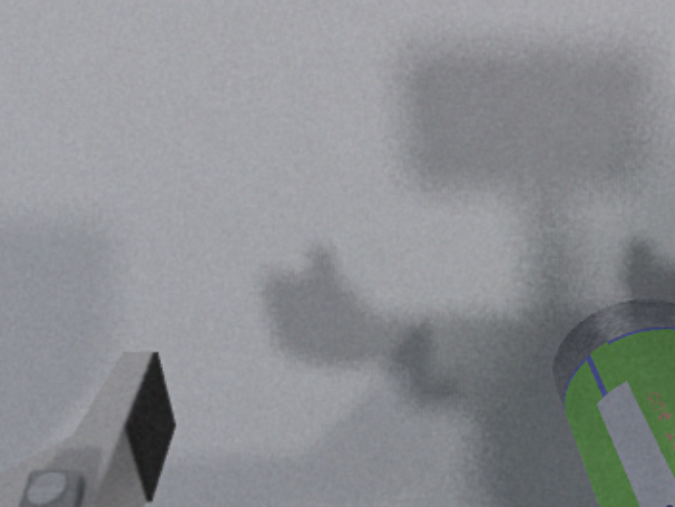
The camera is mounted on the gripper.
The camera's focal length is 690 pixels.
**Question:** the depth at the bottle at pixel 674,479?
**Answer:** Somewhere near 18.5 centimeters.

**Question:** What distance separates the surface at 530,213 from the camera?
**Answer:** Roughly 21.8 centimeters.

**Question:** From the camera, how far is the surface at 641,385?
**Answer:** I'd say 21.0 centimeters.

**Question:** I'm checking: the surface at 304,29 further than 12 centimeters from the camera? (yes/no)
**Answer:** Yes.

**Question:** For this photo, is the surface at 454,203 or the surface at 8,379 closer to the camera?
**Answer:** The nearer one is the surface at 454,203.

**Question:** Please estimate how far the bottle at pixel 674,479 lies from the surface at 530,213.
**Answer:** That's roughly 8.6 centimeters.

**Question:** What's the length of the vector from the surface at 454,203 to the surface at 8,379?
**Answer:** The distance is about 16.8 centimeters.

